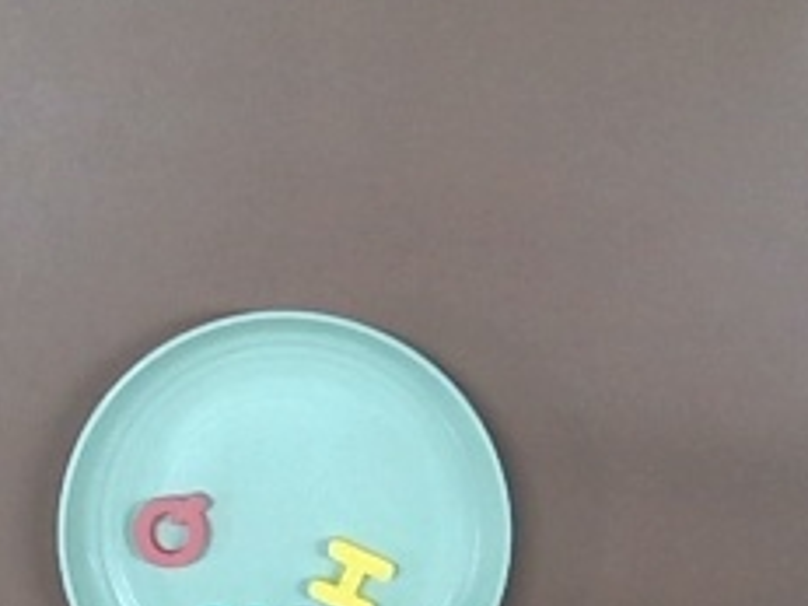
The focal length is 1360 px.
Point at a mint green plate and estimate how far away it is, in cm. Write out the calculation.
Location: (320, 432)
Edge pixels: (61, 532), (508, 532)
Apparent size = 508 - 61 = 447 px
Physical size ≈ 19.8 cm
Depth = focal length · physical size / apparent size = 1360 · 19.8 / 447 = 60.2 cm
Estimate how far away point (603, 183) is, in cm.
61.2
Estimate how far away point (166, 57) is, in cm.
58.8
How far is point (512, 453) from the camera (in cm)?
62.8
